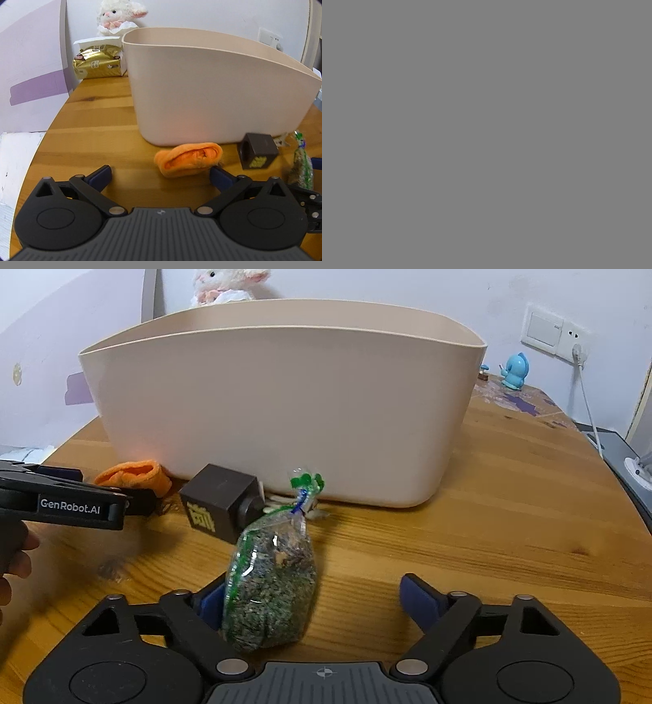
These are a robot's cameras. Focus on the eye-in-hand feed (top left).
### Width of the orange cloth at (188, 159) please. Answer in cm. Roughly is fine. Answer in JSON.
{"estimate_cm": 3}

### What is the depth value of the tub at (211, 90)? Answer in cm. Roughly is fine. Answer in JSON.
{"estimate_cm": 11}

### Estimate the real-world distance between the tub at (211, 90) and the orange cloth at (188, 159). Answer in cm. Roughly is fine. Answer in JSON.
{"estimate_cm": 7}

